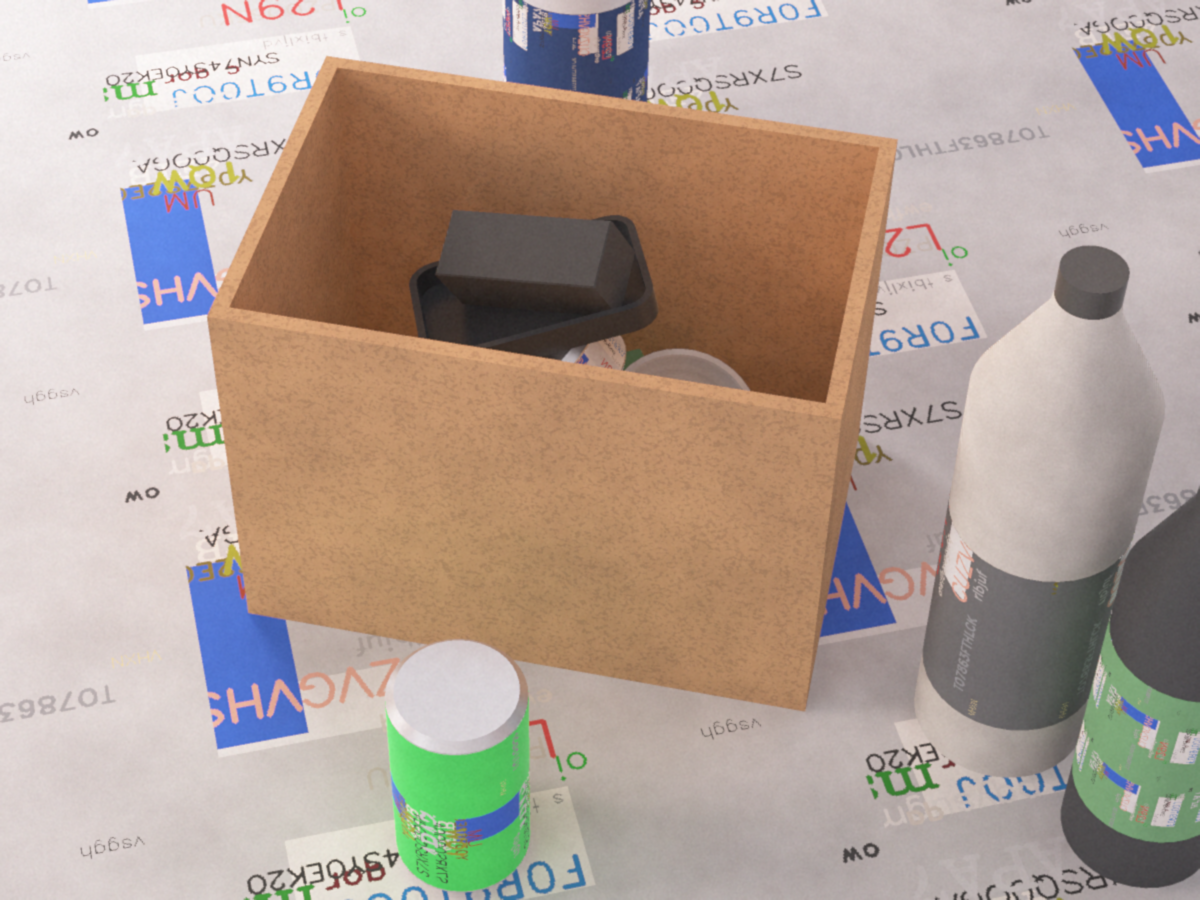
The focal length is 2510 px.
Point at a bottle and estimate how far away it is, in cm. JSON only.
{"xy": [1039, 525], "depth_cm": 113.0}
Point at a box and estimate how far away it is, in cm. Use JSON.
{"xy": [535, 262], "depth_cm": 124.7}
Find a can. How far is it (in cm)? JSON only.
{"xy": [459, 764], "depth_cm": 113.7}
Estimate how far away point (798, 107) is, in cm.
162.8
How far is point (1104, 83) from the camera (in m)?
1.649
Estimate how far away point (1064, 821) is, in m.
1.245
